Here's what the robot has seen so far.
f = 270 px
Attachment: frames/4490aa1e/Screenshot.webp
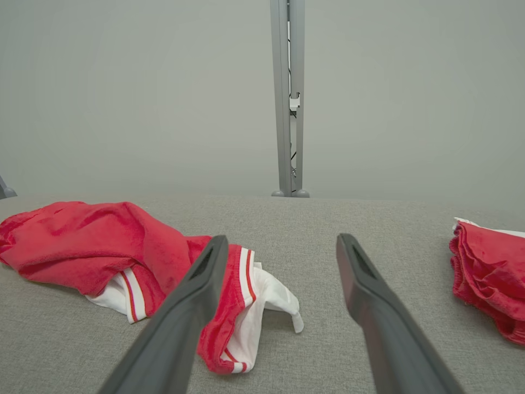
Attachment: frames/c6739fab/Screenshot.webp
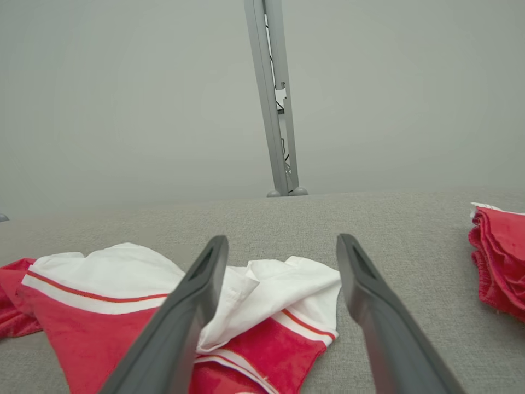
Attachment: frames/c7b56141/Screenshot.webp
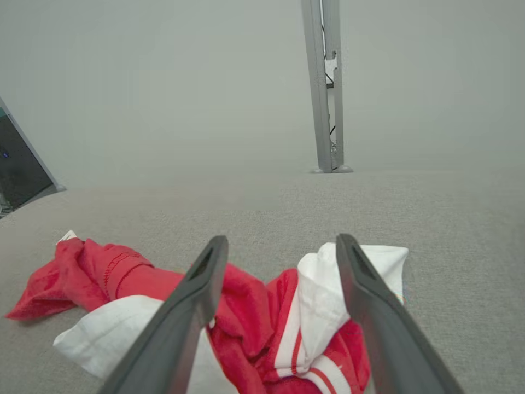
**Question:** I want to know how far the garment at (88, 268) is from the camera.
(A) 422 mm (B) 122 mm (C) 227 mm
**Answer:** (C)

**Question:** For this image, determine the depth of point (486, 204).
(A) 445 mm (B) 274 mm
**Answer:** (B)

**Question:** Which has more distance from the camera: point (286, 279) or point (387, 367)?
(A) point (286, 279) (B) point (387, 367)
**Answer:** (A)

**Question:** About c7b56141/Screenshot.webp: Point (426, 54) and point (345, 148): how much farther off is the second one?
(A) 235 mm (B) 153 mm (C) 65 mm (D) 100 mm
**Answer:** (B)

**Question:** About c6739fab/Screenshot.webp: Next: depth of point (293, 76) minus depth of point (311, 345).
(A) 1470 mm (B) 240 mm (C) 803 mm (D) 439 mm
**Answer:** (D)

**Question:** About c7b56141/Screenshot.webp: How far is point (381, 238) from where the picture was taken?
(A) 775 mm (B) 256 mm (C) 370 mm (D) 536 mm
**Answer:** (B)

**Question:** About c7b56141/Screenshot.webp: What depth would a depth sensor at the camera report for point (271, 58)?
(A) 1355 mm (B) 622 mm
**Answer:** (B)

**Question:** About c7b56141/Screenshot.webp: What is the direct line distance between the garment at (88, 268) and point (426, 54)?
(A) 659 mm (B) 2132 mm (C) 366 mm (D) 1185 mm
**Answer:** (A)

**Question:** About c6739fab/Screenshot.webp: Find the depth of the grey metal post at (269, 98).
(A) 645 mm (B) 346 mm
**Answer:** (A)

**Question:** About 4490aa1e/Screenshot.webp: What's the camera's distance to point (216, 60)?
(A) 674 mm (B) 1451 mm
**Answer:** (A)

